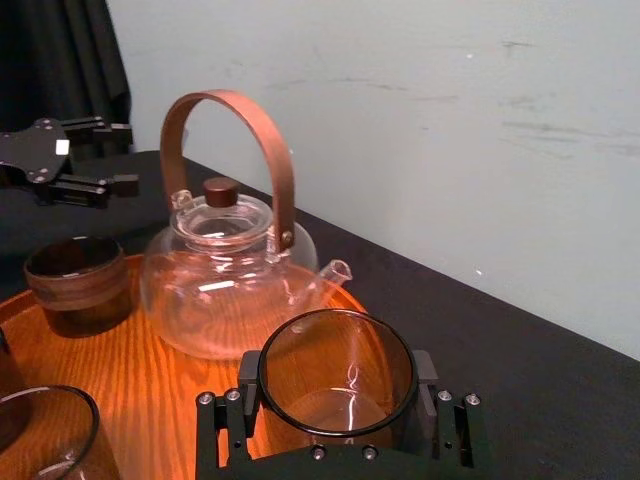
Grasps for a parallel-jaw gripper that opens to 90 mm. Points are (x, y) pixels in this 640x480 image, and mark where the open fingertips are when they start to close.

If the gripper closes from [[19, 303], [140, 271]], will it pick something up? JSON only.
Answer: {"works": true}

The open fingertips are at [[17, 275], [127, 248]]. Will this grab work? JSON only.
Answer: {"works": false, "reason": "slips"}

